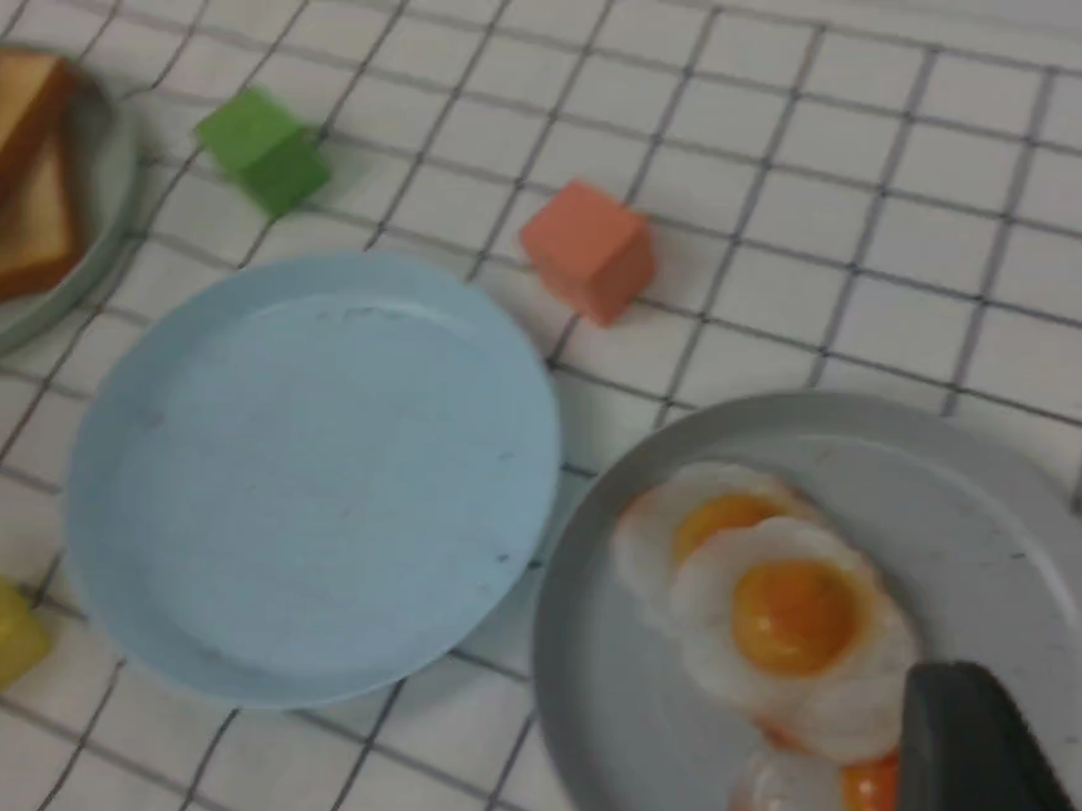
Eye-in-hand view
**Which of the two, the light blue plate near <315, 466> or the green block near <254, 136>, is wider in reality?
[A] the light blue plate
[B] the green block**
A

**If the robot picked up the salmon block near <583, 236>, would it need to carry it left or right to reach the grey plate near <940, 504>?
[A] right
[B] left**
A

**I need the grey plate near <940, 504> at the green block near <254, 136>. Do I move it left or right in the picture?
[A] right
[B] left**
B

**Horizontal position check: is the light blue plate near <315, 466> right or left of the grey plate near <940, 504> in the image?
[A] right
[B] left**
B

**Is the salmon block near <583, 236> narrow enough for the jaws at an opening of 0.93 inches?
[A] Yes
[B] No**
B

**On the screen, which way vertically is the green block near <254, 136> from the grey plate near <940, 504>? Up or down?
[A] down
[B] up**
B

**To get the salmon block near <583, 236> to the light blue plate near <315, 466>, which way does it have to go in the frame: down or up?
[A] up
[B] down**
B

